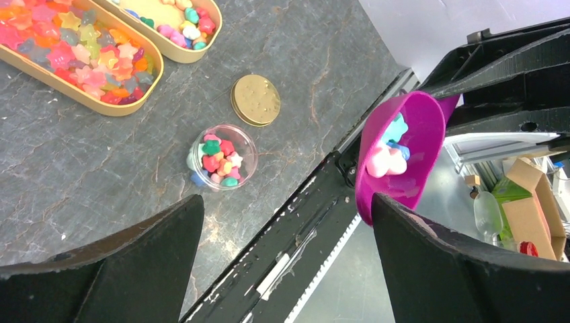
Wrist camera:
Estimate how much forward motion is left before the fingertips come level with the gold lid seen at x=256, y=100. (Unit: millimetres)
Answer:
288
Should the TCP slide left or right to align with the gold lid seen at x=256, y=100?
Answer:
left
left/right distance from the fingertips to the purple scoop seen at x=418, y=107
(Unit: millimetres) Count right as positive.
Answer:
95
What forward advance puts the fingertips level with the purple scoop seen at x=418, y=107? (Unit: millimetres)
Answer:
81
